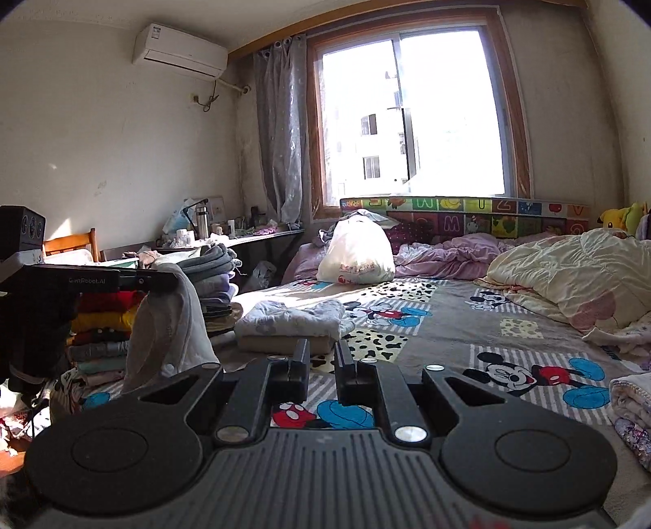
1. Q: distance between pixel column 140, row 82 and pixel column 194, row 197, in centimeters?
102.6 centimeters
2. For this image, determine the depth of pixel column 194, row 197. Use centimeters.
214.8 centimeters
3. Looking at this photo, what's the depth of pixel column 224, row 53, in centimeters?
199.3 centimeters
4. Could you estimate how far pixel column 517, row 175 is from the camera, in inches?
59.4 inches
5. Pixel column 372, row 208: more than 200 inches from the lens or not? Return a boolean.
False
